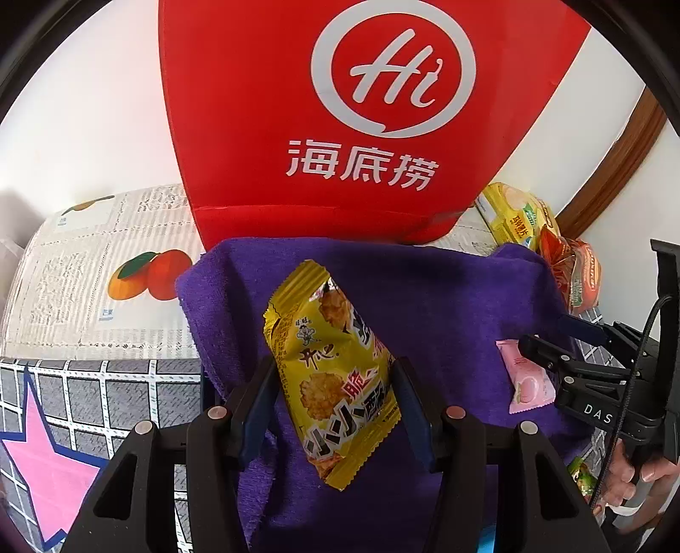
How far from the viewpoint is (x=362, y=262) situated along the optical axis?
0.18 metres

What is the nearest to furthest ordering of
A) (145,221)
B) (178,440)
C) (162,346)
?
1. (178,440)
2. (162,346)
3. (145,221)

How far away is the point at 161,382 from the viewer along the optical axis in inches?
5.30

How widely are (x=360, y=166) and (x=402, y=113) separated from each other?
1.70 inches

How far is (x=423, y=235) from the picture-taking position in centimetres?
22.1

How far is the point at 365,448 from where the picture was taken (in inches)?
4.03

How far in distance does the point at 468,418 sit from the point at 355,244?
137 millimetres

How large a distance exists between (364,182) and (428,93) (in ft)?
0.24

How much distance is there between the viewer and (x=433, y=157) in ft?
0.46

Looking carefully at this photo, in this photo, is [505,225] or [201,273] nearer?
[201,273]

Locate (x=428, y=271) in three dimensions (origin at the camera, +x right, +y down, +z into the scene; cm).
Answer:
(7.3, -1.9, 19.7)

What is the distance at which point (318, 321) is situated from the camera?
0.09 meters

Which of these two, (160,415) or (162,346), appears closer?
(160,415)

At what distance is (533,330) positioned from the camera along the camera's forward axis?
0.701ft

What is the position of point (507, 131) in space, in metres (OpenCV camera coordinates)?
(0.113, -0.108, 0.118)

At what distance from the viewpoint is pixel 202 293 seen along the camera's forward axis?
0.14 meters

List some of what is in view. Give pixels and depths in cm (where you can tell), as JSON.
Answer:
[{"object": "orange chip bag", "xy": [578, 277]}, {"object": "pink candy packet", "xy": [527, 383], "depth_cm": 16.7}, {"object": "purple towel", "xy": [425, 298], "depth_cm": 20.1}, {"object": "red paper bag", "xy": [340, 119], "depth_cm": 11.3}, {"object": "yellow chip bag", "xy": [514, 217], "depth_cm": 25.9}, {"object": "yellow snack packet", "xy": [334, 383], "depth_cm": 9.4}]

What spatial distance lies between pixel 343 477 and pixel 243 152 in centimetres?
17.2
